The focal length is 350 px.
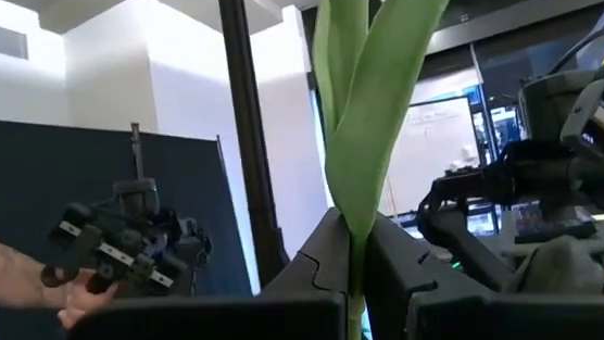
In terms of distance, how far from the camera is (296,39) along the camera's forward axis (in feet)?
10.779

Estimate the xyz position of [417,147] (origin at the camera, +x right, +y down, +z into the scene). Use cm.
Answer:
(95.1, -18.7, 283.5)

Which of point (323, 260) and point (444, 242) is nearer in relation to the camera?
point (323, 260)

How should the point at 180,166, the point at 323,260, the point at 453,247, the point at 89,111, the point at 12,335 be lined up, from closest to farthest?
the point at 323,260
the point at 453,247
the point at 12,335
the point at 180,166
the point at 89,111

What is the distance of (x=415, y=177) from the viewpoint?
2.835 m

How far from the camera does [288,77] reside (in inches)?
128.52

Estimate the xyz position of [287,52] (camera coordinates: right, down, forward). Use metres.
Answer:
(-0.132, -1.092, 3.281)

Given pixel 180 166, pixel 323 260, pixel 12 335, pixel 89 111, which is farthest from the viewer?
pixel 89 111

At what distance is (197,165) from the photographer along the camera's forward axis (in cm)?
265.2

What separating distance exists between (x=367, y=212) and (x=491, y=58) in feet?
10.849

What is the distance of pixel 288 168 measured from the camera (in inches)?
124.86

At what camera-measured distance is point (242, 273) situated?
278.8cm

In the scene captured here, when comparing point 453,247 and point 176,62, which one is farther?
point 176,62

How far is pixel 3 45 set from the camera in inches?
99.44

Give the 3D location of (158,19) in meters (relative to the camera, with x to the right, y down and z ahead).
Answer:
(-1.115, -1.175, 2.784)

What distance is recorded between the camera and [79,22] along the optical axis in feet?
9.449

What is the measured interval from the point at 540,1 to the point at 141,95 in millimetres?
3187

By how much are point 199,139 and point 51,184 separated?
1.079m

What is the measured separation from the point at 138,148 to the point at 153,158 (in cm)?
11.7

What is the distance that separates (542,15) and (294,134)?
2.253m

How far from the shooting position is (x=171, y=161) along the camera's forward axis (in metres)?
2.450

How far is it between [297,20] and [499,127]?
2025 mm

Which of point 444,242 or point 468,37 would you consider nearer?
point 444,242
